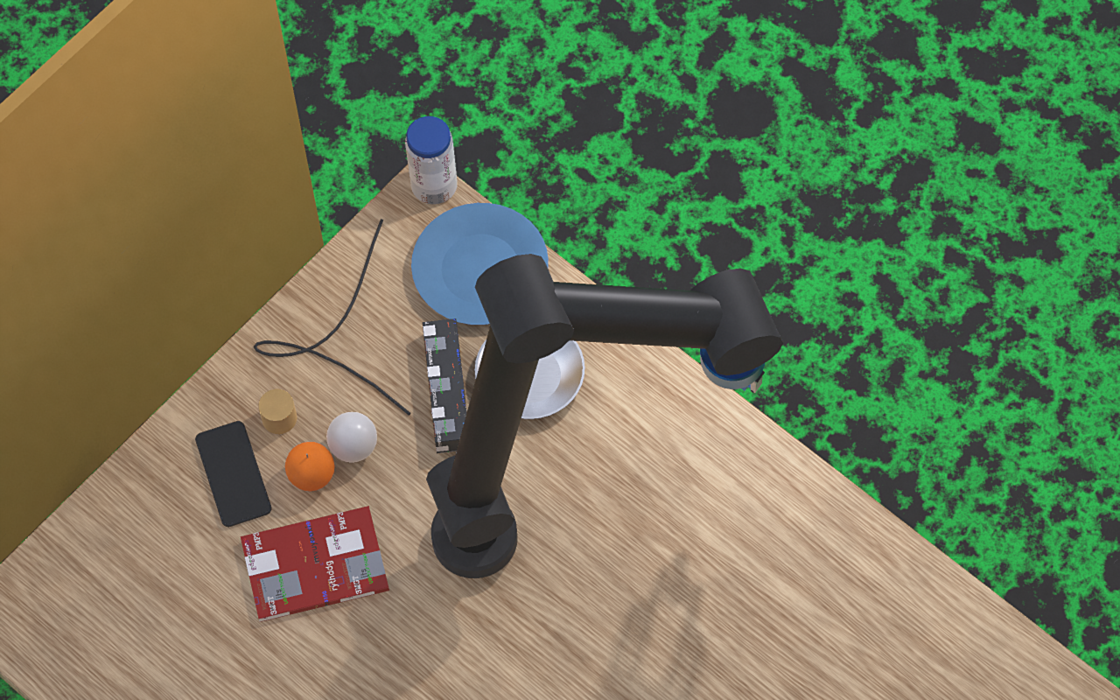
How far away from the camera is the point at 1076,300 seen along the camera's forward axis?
4.978 meters

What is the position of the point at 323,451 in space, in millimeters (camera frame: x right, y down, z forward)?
(-318, 136, 4096)

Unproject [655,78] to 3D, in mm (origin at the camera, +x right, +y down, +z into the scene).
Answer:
(163, -461, 5176)

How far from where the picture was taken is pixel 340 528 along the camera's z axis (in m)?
4.091

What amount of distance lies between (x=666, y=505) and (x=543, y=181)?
1.114m

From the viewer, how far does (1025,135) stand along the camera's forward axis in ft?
16.777

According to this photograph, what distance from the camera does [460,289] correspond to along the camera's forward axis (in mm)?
4252

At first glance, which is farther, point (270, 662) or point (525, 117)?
point (525, 117)

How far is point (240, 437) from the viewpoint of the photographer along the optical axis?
4157 mm

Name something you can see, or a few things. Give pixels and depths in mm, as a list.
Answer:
- cylinder (277, 411): 4133 mm
- jar (430, 160): 4199 mm

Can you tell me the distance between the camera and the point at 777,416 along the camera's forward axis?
490.1 centimetres

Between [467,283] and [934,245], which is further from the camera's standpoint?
[934,245]

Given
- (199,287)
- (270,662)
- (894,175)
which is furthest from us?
(894,175)

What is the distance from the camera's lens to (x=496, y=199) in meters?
5.083

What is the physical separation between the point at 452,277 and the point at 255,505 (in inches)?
16.99

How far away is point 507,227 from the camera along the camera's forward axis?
4284mm

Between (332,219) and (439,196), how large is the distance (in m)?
0.809

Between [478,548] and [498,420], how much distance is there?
37.3cm
